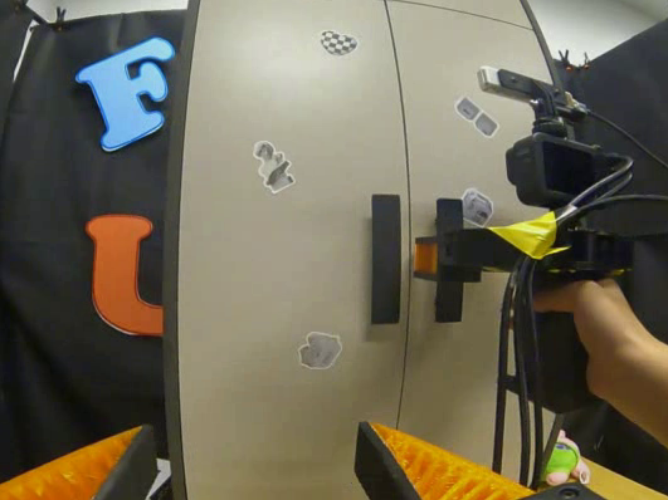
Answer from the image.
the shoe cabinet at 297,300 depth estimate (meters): 0.408
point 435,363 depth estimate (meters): 0.427
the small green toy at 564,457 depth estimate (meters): 0.550
